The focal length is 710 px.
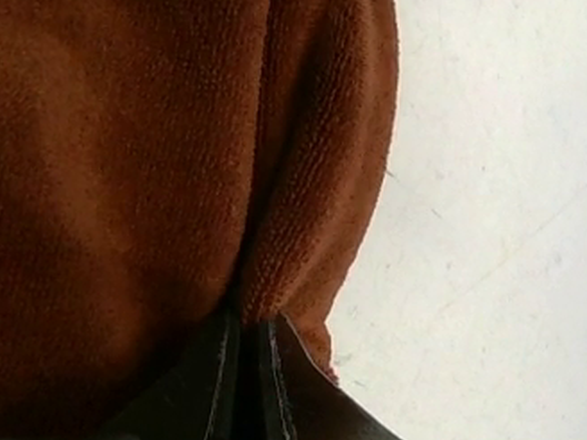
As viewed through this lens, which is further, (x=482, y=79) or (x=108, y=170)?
(x=482, y=79)

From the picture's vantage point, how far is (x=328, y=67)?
15.7 centimetres

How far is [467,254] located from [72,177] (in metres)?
0.173

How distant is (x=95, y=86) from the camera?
128mm

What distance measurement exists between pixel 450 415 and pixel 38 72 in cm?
19.4

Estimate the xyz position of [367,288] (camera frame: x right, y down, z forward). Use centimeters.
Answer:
(2.2, 2.0, 21.0)

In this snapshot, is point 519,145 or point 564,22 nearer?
point 519,145

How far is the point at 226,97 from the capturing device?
5.60 inches

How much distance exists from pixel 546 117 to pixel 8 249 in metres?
0.260

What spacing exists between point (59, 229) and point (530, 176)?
23.1 centimetres

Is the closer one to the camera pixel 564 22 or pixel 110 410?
pixel 110 410

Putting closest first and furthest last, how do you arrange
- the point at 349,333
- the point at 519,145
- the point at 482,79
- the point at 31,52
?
the point at 31,52 < the point at 349,333 < the point at 482,79 < the point at 519,145

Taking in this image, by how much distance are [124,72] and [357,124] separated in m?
0.054

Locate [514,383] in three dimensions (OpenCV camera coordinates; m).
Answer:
(0.092, 0.069, 0.298)

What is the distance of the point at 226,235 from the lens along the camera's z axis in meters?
0.142

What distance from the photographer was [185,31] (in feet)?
0.457

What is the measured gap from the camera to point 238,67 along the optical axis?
0.143m

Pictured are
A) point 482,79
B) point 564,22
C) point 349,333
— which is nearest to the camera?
point 349,333

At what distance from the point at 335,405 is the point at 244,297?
0.054m

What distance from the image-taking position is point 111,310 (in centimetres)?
12.6

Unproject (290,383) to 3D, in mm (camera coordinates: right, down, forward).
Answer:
(0, 23, 98)

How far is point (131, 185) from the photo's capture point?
0.437ft

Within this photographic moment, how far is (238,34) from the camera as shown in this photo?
14.3 centimetres
